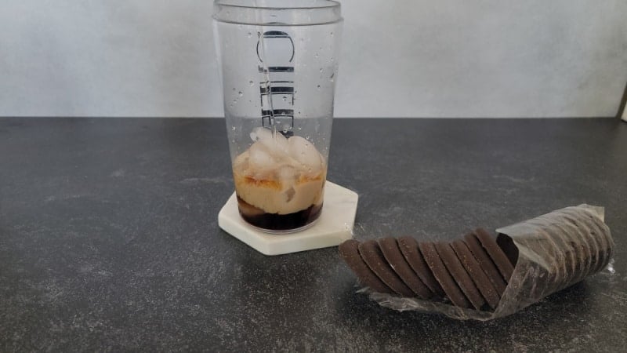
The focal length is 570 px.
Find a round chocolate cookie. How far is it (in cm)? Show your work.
Location: (459, 274)
Edge pixels: (438, 242), (480, 309)
Span in pixels = √((480 - 438)² + (309 - 242)²) = 79 px
Physical span ≈ 5.1 cm
Distance from the camera = focal length · physical span / span in pixels = 570 · 5.1 / 79 = 36.8 cm
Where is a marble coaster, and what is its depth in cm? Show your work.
Location: (304, 238)
Edge pixels: (221, 227), (354, 216)
Span in pixels = √((354 - 221)² + (227 - 216)²) = 133 px
Physical span ≈ 10.5 cm
Distance from the camera = focal length · physical span / span in pixels = 570 · 10.5 / 133 = 45.0 cm
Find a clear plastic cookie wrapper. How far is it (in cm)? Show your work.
Location: (528, 260)
Edge pixels: (371, 298), (610, 237)
Span in pixels = √((610 - 371)² + (298 - 237)²) = 247 px
Physical span ≈ 16.4 cm
Distance from the camera = focal length · physical span / span in pixels = 570 · 16.4 / 247 = 37.8 cm
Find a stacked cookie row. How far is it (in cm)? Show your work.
Location: (435, 267)
Edge pixels: (342, 258), (510, 274)
Span in pixels = √((510 - 342)² + (274 - 258)²) = 169 px
Physical span ≈ 11.0 cm
Distance from the camera = focal length · physical span / span in pixels = 570 · 11.0 / 169 = 37.1 cm
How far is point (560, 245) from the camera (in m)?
0.378
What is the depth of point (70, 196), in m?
0.512
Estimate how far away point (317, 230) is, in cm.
44.5
